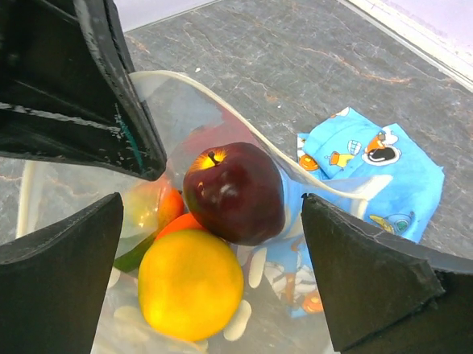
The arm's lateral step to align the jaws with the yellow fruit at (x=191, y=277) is 14 millimetres to the left.
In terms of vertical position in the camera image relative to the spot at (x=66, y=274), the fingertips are further up.
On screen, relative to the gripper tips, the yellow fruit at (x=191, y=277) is lower.
